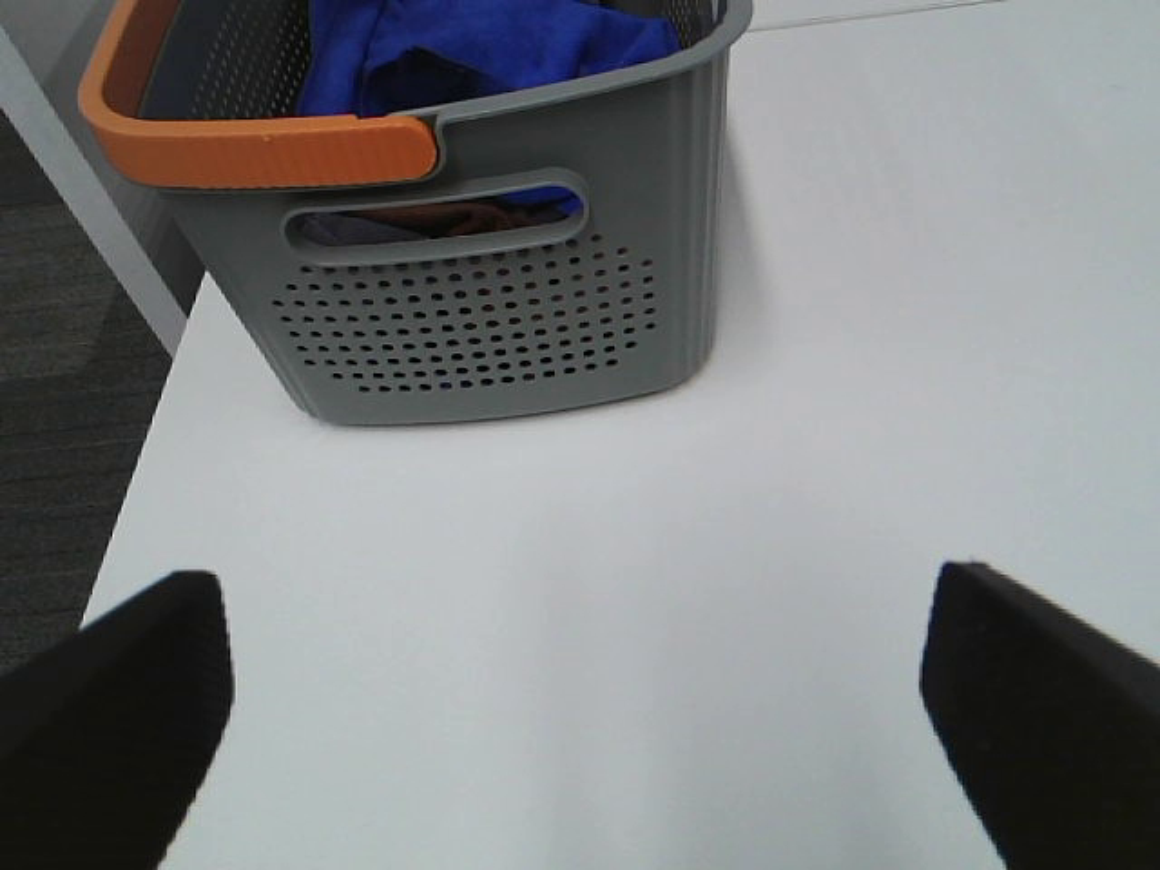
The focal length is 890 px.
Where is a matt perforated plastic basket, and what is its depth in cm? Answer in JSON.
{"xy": [582, 309], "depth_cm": 40.4}
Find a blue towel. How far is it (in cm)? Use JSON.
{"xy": [388, 55], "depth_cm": 45.6}
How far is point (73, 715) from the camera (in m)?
0.09
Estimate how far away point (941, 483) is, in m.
0.41
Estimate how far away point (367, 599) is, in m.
0.41
